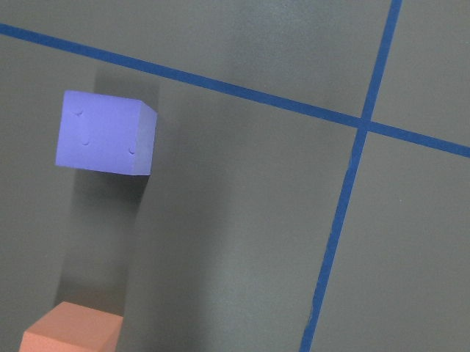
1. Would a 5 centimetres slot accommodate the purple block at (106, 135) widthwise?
No.
